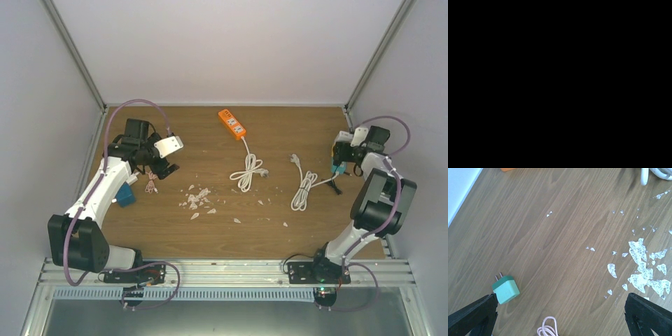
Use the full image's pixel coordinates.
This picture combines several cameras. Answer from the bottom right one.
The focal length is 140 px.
<question>Where along the depth axis is the table at (536, 238), counting from the camera, in cm? A rough figure will do. Spell it out.</question>
<answer>thirty centimetres</answer>
<question>how wide is the green adapter at (506, 289), more than 11 centimetres?</question>
<answer>no</answer>
<question>Give an estimate of the distance between the green adapter at (506, 289) and the table at (536, 238). Give it in cm. A rough figure will do. Spell it out.</question>
<answer>twelve centimetres</answer>
